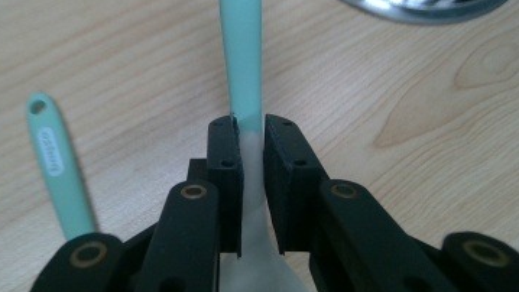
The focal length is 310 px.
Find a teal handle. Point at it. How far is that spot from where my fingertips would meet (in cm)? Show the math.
Where the fingertips would meet: pixel (245, 142), depth: about 11.2 cm
Teal handle: pixel (54, 151), depth: about 13.8 cm
Ahead = object depth - fingertip depth = 13.8 - 11.2 = 2.6 cm
Right of the fingertips: about -8.2 cm
Down from the fingertips: about 0.5 cm
Total distance = sqrt(ahead^2 + right^2 + down^2) = sqrt(2.6^2 + (-8.2)^2 + 0.5^2) = 8.6 cm
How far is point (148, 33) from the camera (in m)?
0.168
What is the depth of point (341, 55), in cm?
16.3
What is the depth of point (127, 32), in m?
0.168
